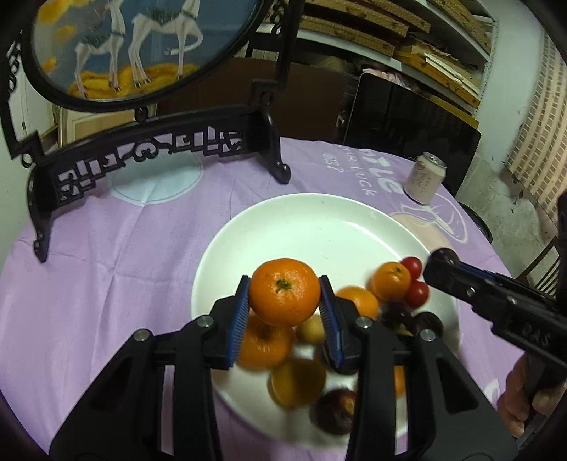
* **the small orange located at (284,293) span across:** 35 mm
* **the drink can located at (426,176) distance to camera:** 330 mm
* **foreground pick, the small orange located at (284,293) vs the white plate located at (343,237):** The small orange
